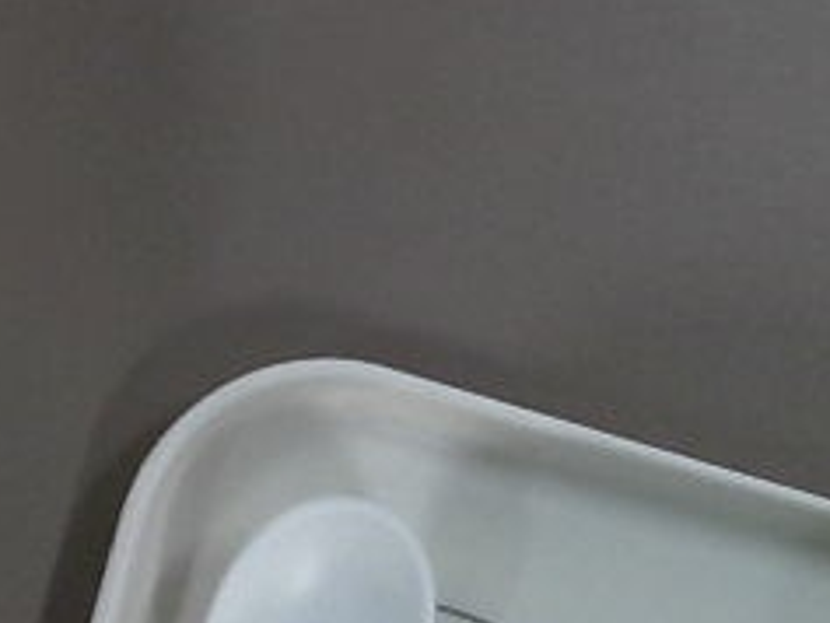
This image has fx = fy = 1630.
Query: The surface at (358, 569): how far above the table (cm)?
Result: ~2.1 cm
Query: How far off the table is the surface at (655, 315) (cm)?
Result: ~0.0 cm
